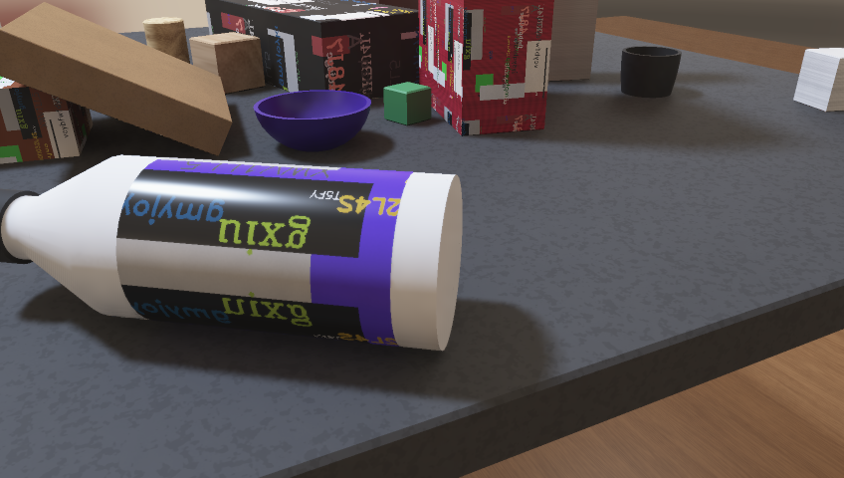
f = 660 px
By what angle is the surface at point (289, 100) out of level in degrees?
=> approximately 74°
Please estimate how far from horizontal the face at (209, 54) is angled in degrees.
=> approximately 90°
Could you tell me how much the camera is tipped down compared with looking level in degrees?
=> approximately 26°
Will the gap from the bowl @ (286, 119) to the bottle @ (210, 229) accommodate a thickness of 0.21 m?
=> no
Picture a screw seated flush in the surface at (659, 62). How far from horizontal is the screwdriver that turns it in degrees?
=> approximately 1°
